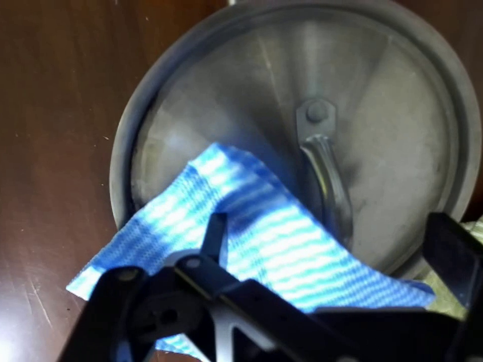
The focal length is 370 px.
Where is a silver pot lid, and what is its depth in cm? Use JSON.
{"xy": [276, 54], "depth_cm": 16.4}
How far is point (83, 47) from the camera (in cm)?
22.5
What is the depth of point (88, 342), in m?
0.08
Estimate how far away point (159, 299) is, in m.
0.11
